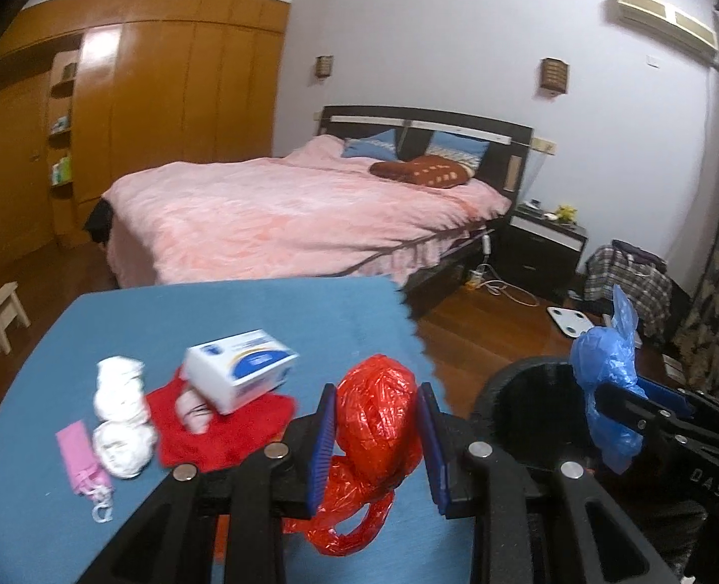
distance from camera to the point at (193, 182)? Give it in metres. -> 1.18
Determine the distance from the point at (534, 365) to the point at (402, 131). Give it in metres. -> 2.34
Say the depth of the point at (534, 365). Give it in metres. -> 0.33
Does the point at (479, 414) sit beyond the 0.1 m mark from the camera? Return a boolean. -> True
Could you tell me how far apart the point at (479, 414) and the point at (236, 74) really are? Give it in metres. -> 3.62
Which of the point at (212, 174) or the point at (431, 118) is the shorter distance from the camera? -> point at (212, 174)
